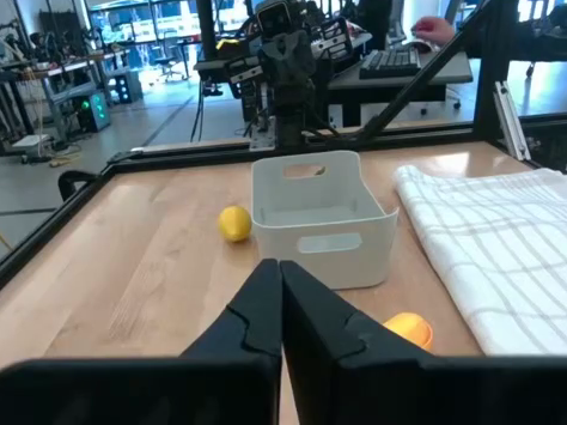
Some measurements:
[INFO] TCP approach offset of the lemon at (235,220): 34.7 cm
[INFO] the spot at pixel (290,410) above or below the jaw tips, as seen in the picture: below
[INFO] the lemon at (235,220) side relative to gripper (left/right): left
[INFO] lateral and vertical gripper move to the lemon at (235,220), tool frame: left by 2.6 cm / down by 11.5 cm
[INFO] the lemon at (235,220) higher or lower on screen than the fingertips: higher
